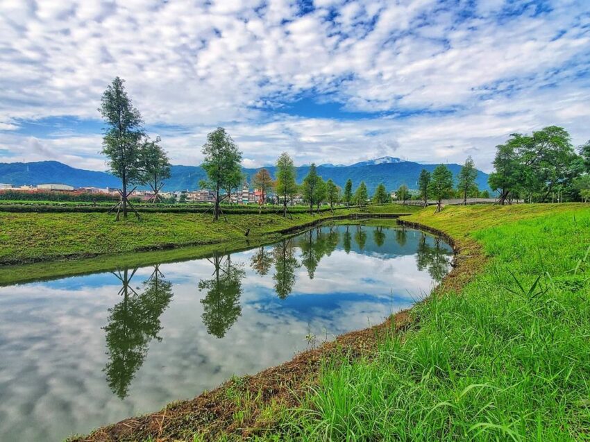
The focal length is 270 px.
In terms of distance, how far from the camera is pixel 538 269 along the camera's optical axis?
984cm

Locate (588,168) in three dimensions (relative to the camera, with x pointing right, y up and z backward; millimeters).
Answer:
(43609, 7723, -40344)

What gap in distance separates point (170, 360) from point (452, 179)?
7412cm

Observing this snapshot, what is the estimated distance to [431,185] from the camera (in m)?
65.8

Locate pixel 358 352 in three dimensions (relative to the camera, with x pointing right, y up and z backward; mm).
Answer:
(1529, -3175, -6547)

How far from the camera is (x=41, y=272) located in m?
16.9

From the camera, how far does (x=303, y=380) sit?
5.52 m

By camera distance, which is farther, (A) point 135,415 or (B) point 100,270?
(B) point 100,270

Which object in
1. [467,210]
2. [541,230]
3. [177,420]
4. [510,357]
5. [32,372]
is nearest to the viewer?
[510,357]

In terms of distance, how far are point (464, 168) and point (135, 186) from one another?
263 ft

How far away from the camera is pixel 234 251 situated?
26359 millimetres

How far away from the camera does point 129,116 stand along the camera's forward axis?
30.4m

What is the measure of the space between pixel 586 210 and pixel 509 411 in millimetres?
25090

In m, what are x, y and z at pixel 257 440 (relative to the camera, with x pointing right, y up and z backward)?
(-0.49, -2.90, -3.58)

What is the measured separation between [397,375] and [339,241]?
32004mm

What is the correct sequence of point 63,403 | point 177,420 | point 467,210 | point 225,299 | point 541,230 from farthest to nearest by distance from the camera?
point 467,210
point 541,230
point 225,299
point 63,403
point 177,420

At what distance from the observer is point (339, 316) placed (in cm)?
1111

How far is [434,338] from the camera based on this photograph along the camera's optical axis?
16.6 feet

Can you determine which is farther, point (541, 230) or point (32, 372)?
point (541, 230)

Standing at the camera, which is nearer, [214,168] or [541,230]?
[541,230]

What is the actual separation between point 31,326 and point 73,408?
6.27 m

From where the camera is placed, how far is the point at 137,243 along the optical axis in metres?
24.8

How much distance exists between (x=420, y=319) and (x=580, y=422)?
517cm
